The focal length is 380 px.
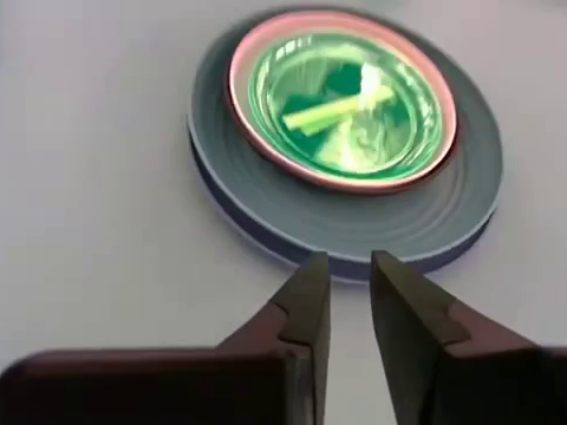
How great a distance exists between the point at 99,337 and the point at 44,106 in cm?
18.2

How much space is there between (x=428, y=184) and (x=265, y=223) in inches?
5.13

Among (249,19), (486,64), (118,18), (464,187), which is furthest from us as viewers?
(486,64)

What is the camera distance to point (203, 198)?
11.07 inches

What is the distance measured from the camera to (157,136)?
301 mm

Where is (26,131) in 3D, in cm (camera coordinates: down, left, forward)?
(-5.8, 18.5, 28.6)

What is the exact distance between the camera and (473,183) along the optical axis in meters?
0.28

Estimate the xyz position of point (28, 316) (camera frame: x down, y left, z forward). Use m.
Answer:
(0.061, 0.147, 0.230)

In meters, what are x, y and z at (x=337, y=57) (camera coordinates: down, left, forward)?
(-0.131, -0.046, 0.320)

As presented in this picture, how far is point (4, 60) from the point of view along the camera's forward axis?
311 mm

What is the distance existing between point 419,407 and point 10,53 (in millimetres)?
382

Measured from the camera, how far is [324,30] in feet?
1.06

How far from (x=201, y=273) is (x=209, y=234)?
0.03m

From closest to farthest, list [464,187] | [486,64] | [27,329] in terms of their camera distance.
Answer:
1. [27,329]
2. [464,187]
3. [486,64]

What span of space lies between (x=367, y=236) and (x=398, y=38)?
0.635ft

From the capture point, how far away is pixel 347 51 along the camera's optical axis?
322mm

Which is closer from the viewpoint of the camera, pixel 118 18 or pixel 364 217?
pixel 364 217

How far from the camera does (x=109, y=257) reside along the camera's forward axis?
252mm

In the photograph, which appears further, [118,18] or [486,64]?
[486,64]

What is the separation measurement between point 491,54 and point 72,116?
1.397ft

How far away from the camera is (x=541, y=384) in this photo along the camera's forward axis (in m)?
0.04

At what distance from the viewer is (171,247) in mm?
262

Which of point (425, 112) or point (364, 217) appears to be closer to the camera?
point (364, 217)
